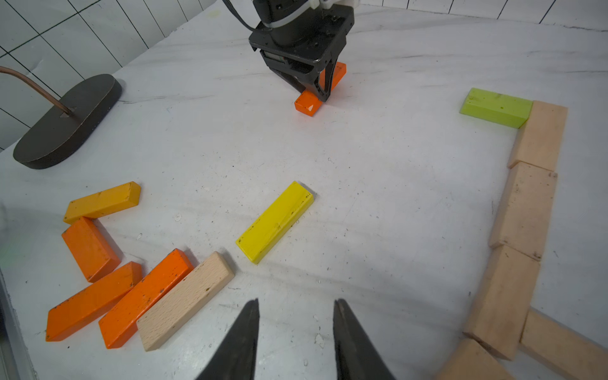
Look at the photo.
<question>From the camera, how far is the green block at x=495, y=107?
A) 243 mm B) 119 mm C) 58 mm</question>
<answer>A) 243 mm</answer>
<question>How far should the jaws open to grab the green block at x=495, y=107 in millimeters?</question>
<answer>33 mm</answer>
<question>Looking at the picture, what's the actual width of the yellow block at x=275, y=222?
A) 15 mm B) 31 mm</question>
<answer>B) 31 mm</answer>
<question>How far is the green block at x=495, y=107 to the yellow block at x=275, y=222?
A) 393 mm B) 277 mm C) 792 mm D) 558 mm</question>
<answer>B) 277 mm</answer>
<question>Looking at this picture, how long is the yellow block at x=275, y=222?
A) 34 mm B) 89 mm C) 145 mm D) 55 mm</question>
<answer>B) 89 mm</answer>
